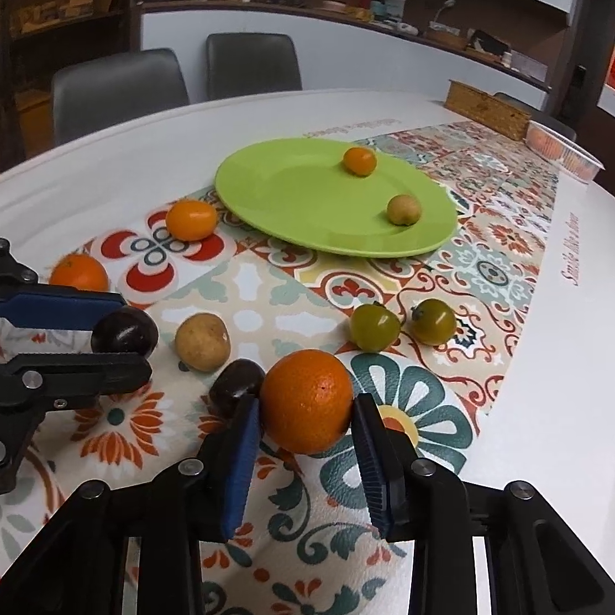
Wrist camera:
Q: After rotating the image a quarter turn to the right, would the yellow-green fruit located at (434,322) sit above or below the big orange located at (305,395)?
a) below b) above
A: a
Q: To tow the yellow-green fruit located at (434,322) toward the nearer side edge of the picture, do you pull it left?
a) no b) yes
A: a
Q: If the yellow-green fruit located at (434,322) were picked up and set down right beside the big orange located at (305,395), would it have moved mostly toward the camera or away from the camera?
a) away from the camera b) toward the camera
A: b
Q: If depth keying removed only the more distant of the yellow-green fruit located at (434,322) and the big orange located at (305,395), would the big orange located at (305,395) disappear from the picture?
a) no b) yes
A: a
